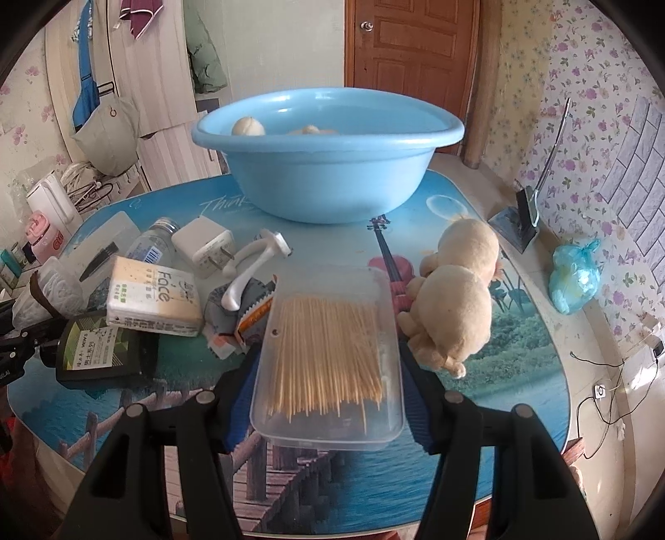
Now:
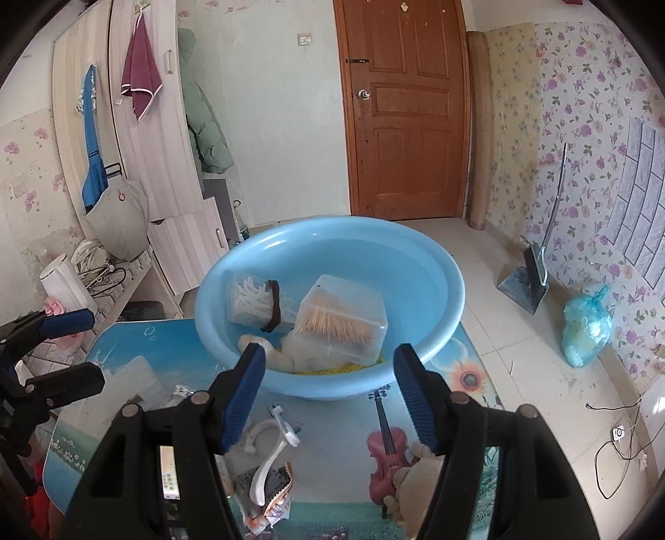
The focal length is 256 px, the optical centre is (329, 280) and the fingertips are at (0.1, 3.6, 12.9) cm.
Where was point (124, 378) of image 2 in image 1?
[101, 232]
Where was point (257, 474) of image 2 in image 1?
[233, 281]
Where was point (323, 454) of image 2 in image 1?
[316, 263]
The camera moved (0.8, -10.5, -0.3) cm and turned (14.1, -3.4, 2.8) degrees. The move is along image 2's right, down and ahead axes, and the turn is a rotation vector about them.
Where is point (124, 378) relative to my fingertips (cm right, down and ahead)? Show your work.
In image 1: (101, 232)
Lens distortion: too large to triangulate
Estimated depth ≈ 21.0 cm
Right of the camera ≈ -24.0 cm
Down from the camera ≈ 11.5 cm
Offset = (right, down, depth) - fingertips = (-24.0, 11.5, 21.0) - (0.1, 3.6, 12.9) = (-24.1, 7.9, 8.1) cm
Between the fingers? no
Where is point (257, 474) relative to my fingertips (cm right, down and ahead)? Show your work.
In image 1: (233, 281)
Lens distortion: too large to triangulate
Estimated depth ≈ 14.2 cm
Right of the camera ≈ -5.3 cm
Down from the camera ≈ 14.2 cm
Offset = (right, down, depth) - fingertips = (-5.3, 14.2, 14.2) - (0.1, 3.6, 12.9) = (-5.4, 10.6, 1.3) cm
Between the fingers? no
